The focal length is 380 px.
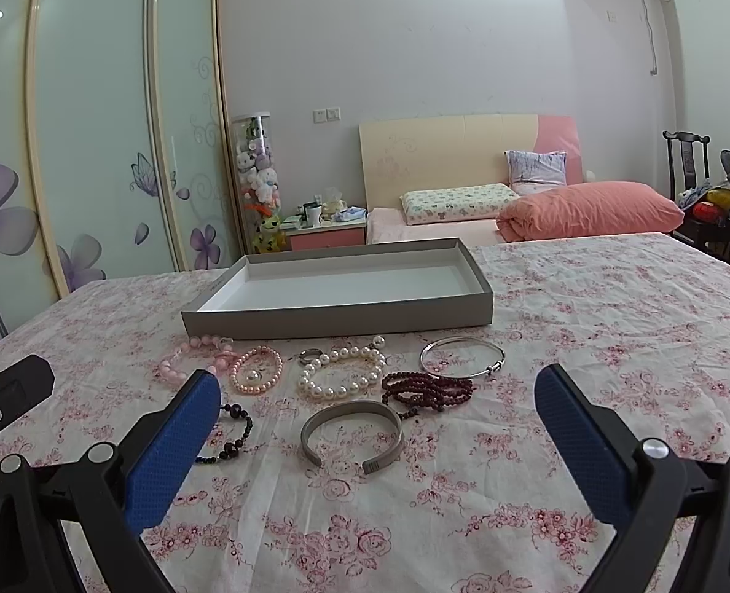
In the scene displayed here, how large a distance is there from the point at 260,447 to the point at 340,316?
0.16 m

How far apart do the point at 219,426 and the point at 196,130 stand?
2.06 metres

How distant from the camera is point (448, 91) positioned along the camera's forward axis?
2.13m

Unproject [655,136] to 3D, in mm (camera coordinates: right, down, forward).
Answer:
(2288, -1205, 2131)

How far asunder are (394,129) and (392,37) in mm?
633

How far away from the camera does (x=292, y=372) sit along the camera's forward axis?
324mm

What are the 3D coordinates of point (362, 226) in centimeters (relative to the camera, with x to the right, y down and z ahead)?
(-1.6, -39.3, 211.1)

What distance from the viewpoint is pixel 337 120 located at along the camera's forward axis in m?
2.22

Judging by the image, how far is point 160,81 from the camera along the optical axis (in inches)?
55.14

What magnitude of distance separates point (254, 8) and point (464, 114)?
160.4 cm

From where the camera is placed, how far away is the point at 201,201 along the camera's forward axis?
192.7 centimetres

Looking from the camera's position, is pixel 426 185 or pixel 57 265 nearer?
pixel 57 265

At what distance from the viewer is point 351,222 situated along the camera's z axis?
6.963ft

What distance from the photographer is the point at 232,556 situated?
158 mm

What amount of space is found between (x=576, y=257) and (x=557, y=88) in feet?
7.56

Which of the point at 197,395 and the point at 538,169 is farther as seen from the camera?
the point at 538,169

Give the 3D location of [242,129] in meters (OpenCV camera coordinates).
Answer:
(-0.779, -1.024, 2.124)

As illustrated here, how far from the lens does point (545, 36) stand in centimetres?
192.1

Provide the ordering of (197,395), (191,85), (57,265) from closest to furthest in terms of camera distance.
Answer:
(197,395)
(57,265)
(191,85)

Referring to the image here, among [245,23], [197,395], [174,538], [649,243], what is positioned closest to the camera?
[197,395]

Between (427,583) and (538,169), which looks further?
(538,169)

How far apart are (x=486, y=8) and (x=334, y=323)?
101.25 inches

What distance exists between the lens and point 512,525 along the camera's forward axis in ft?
0.53
